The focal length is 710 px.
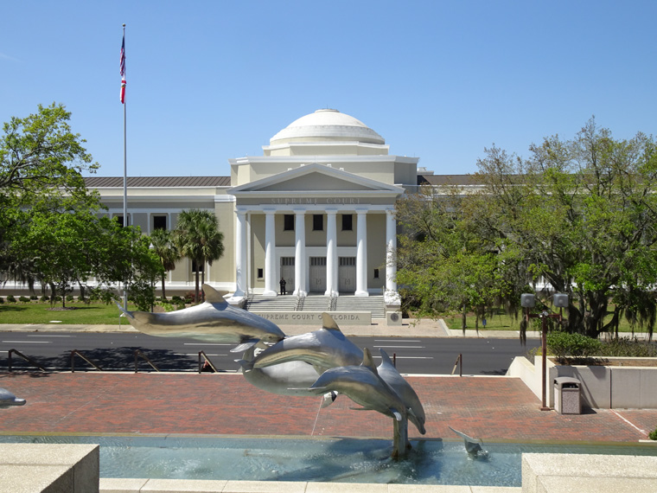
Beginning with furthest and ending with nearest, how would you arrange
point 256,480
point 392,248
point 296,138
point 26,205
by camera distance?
point 296,138 → point 392,248 → point 26,205 → point 256,480

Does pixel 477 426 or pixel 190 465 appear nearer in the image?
pixel 190 465

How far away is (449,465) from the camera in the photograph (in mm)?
13375

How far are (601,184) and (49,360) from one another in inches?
851

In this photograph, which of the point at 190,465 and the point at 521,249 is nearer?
the point at 190,465

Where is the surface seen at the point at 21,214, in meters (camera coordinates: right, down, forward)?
(-10.57, -1.11, 24.34)

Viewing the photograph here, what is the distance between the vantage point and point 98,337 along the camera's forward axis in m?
35.8

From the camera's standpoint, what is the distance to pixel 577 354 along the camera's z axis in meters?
20.6

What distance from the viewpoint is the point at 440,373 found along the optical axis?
25422 millimetres

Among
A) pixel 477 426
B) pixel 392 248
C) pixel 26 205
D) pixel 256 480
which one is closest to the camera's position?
pixel 256 480

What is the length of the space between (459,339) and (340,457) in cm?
2237

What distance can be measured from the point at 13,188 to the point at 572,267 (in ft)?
64.9

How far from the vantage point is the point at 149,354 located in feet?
98.0

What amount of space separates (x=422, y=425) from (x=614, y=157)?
13.4m

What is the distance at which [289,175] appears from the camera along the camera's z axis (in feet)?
155

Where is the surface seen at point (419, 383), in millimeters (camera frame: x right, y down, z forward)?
(2875, 4319, 22312)

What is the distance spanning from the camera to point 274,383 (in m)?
13.8

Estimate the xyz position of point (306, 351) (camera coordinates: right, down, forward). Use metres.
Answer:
(-0.41, 1.96, 13.20)

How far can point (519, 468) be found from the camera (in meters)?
13.4

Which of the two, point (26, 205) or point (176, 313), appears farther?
point (26, 205)

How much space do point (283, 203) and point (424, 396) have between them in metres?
28.8

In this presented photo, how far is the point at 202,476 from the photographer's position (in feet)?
41.8

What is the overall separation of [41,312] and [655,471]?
4303 cm
